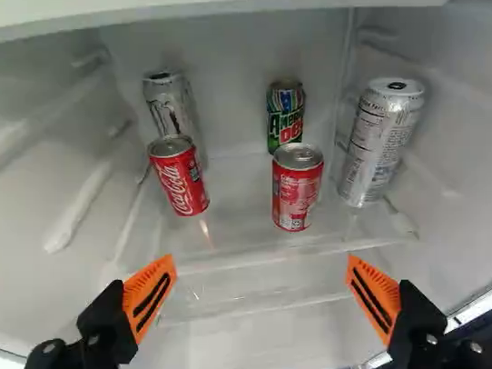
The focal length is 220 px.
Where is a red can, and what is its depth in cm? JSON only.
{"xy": [172, 153], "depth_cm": 25.8}
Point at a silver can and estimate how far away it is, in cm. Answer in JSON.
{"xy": [392, 101], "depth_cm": 21.6}
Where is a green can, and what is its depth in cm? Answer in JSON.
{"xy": [285, 94], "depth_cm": 33.8}
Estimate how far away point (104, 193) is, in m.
0.279
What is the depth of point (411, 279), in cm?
30.2
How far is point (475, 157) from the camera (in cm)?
19.4
